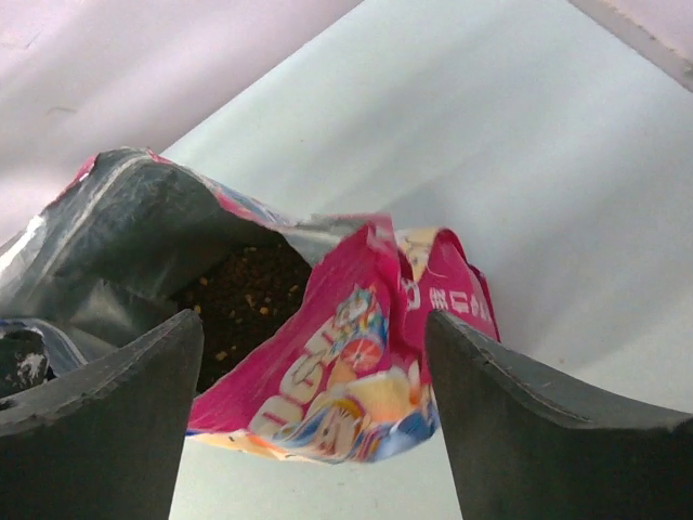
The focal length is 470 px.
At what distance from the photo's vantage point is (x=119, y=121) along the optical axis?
67.5cm

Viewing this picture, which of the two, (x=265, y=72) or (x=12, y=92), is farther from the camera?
(x=265, y=72)

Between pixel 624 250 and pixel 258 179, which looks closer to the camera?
pixel 624 250

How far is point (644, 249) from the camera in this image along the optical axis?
43.6 centimetres

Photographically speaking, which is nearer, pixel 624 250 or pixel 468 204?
pixel 624 250

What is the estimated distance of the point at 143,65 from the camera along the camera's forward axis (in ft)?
2.047

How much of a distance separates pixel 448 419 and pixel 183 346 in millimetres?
74

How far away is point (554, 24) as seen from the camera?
54.2cm

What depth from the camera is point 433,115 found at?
1.817 ft

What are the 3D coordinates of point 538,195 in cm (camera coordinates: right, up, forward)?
(19.2, 6.5, 48.3)

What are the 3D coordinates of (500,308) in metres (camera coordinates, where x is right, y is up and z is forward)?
(0.147, -0.046, 0.458)

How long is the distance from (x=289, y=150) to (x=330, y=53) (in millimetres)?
152

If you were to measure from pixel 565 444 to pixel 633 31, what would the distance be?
58.2 cm

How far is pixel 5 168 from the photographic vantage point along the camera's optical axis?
0.646 m

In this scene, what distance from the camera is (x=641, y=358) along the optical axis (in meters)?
0.409

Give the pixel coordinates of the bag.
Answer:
[358, 358]

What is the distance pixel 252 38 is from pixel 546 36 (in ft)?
1.279

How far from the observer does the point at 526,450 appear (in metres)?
0.079
